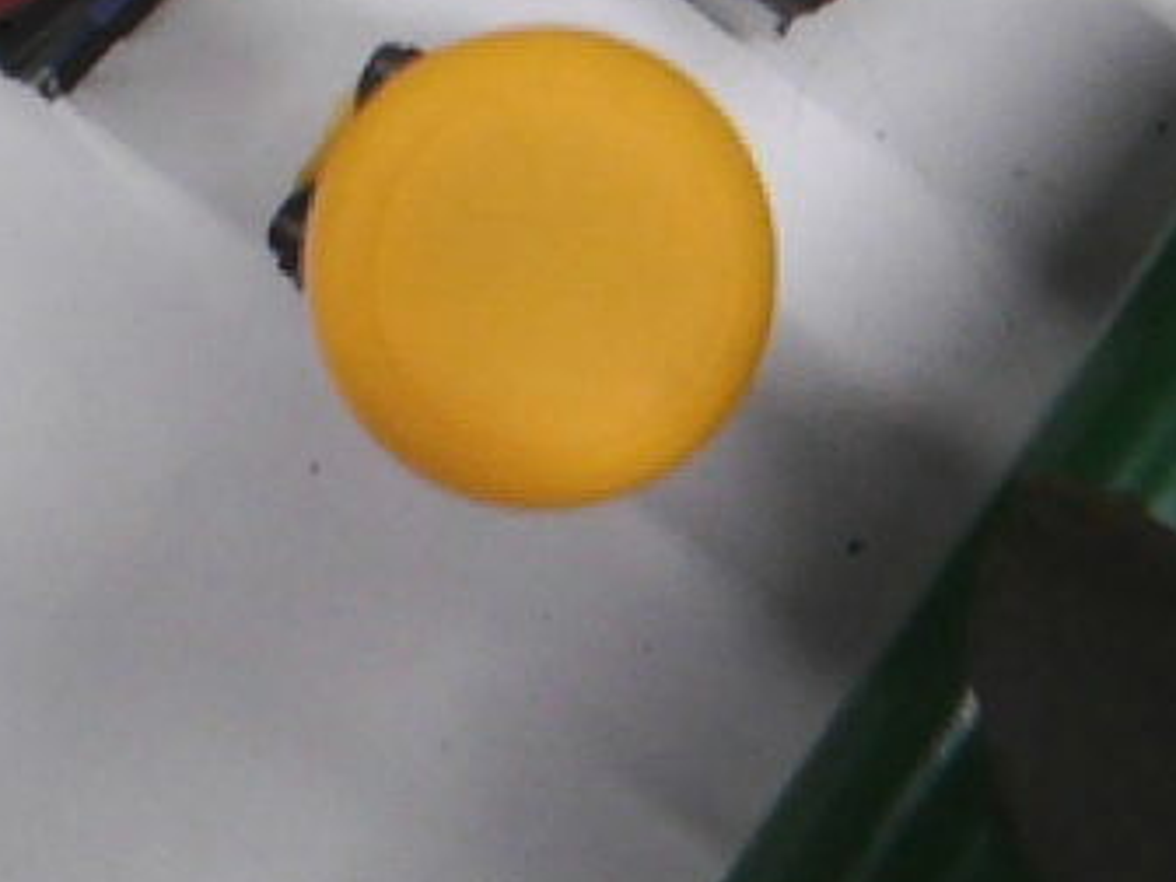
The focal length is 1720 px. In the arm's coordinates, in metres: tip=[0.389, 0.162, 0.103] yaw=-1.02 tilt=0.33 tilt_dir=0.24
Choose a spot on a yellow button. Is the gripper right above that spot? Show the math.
Yellow button: at (544, 267)
Where the gripper would land: (363, 441)
Error right in the image ≈ 0.008 m
Error up in the image ≈ 0.028 m
Image right, in the arm's axes = (cos(yaw), sin(yaw)) = (cos(-1.02), sin(-1.02)) = (0.523, -0.852)
Image up, in the arm's axes = (-sin(yaw), cos(yaw)) = (0.852, 0.523)
Move = error right · image right + error up · image up = 0.008 · (0.523, -0.852) + 0.028 · (0.852, 0.523) = (0.028, 0.008) m
Target = tip + move = (0.389, 0.162) + (0.028, 0.008) = (0.417, 0.170) m
Length of the move = √(0.028² + 0.008²) = 0.029 m
Lined up (within 0.02 m)? 0.029 ≥ 0.02, so no
